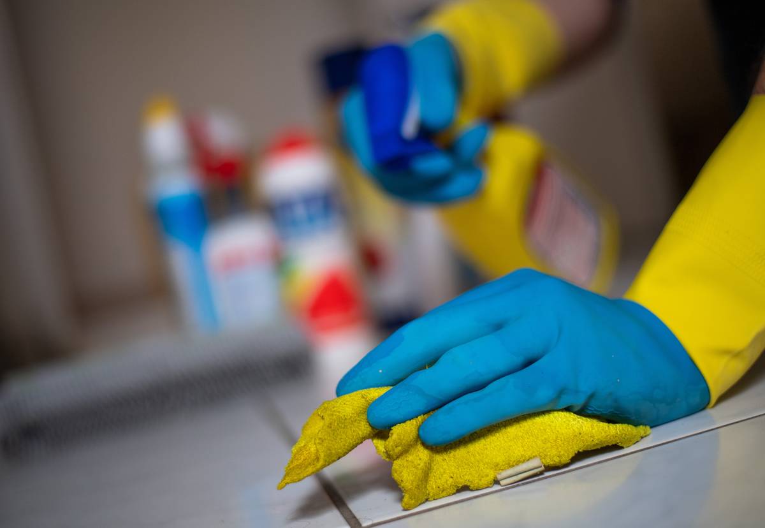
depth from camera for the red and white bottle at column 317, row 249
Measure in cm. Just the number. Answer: 116.9
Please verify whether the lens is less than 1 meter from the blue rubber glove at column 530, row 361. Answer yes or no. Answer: Yes.
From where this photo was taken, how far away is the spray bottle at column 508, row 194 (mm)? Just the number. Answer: 868
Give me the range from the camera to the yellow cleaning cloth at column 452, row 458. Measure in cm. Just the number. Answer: 61.0
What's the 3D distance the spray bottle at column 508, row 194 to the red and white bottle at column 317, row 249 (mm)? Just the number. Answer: 341
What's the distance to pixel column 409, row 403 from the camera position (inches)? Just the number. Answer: 23.8
